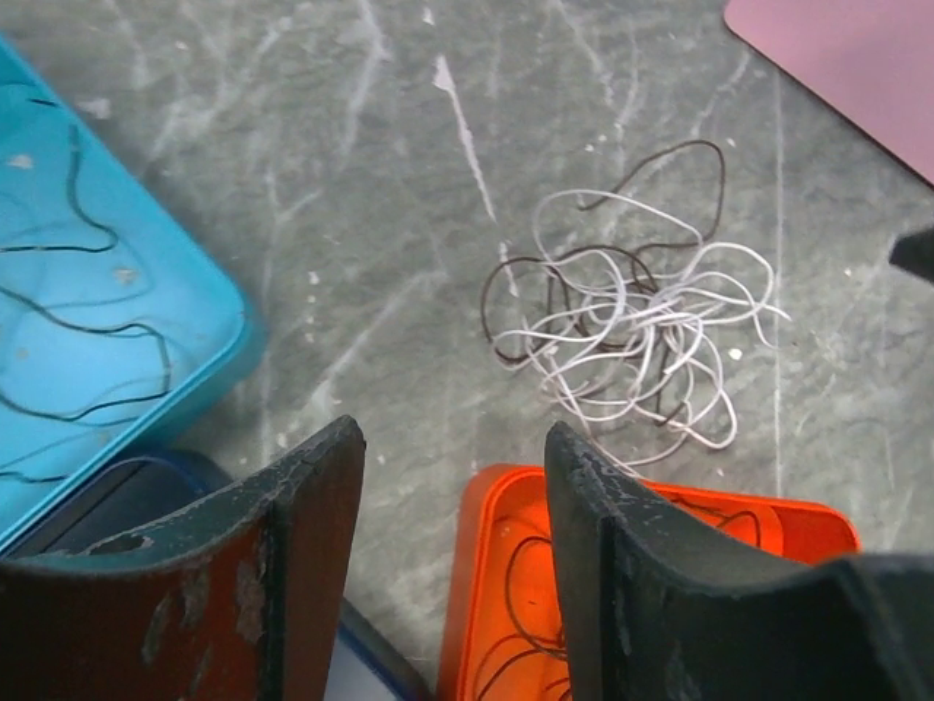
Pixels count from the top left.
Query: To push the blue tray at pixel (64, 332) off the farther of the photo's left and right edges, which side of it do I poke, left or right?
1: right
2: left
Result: 2
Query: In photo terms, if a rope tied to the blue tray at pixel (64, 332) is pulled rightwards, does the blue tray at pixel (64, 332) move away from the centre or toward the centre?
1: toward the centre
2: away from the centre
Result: 1
